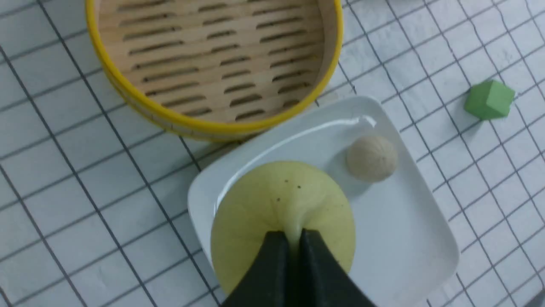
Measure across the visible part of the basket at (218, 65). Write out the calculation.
True size ≈ 19.1 cm
Opposite edges: (104, 70), (334, 70)
Size in pixels = 334 - 104 = 230 px
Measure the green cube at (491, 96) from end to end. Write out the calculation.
True size ≈ 4.7 cm
Opposite edges: (482, 119), (497, 81)
Size in pixels = sqrt((497 - 482)^2 + (119 - 81)^2) = 41 px
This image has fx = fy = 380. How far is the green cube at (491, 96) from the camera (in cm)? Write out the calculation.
Distance from the camera = focal length * true size / size in pixels = 380 * 4.7 / 41 = 43.6 cm
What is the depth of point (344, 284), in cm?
8.5
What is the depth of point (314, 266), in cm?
9.2
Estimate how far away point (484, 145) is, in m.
0.465
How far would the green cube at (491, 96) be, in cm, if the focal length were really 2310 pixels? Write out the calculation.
Distance from the camera = focal length * true size / size in pixels = 2310 * 4.7 / 41 = 264.8 cm
